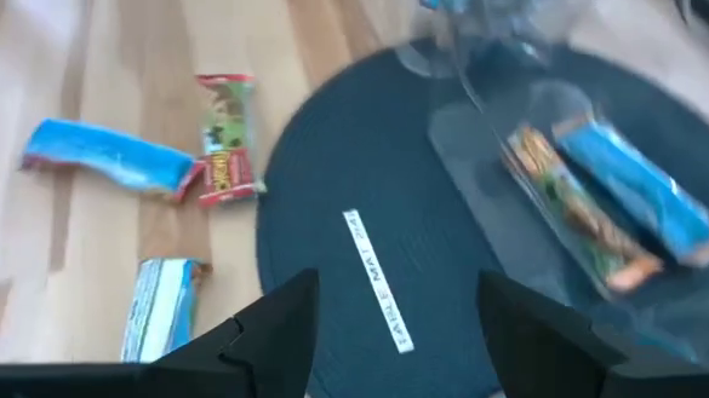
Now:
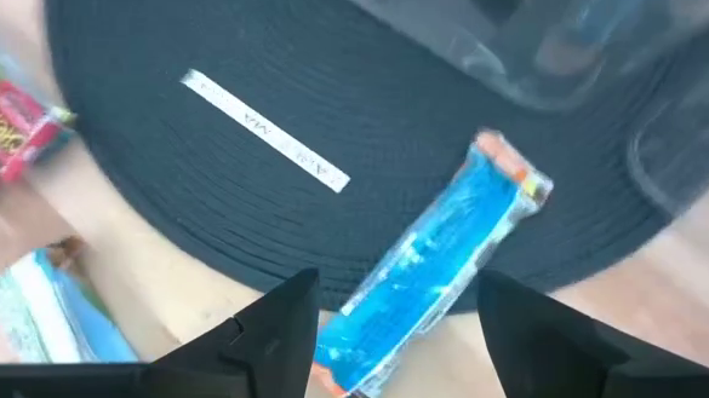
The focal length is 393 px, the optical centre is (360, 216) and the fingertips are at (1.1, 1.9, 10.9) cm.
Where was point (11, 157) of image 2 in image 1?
[213, 193]
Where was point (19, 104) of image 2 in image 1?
[241, 166]
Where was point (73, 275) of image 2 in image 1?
[195, 290]
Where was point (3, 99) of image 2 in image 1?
[234, 158]
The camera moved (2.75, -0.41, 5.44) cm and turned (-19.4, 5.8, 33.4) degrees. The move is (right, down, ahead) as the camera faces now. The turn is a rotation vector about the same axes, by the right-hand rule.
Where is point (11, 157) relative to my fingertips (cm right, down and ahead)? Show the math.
Match in image 1: (213, 193)
Lens distortion: small
Corrected for the turn = (213, 193) rotated by (19.4, -5.8, -33.4) degrees = (134, 164)
Shift in x = 134 - 11 = 123 px
Pixels from centre = 134 - 360 = -226 px
Depth = (focal length × move right - pixels from centre × move ahead) / shift = (393 × 2.75 - (-226) × 5.44) / 123 = (1080.75 - (-1229.44)) / 123 = 2310.19 / 123 = 18.8 cm
Right of the camera ≈ -16.9 cm
Down from the camera ≈ -2.9 cm
Offset = (right, down, depth) - fingertips = (-16.9, -2.9, 18.8) - (1.1, 1.9, 10.9) = (-18.0, -4.8, 7.9) cm
Between the fingers? no
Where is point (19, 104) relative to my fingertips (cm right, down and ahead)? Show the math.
Match in image 1: (241, 166)
Lens distortion: small
Corrected for the turn = (241, 166) rotated by (19.4, -5.8, -33.4) degrees = (138, 121)
Shift in x = 138 - 19 = 119 px
Pixels from centre = 138 - 360 = -222 px
Depth = (focal length × move right - pixels from centre × move ahead) / shift = (393 × 2.75 - (-222) × 5.44) / 119 = (1080.75 - (-1207.68)) / 119 = 2288.43 / 119 = 19.2 cm
Right of the camera ≈ -16.9 cm
Down from the camera ≈ -5.6 cm
Offset = (right, down, depth) - fingertips = (-16.9, -5.6, 19.2) - (1.1, 1.9, 10.9) = (-18.0, -7.5, 8.3) cm
Between the fingers? no
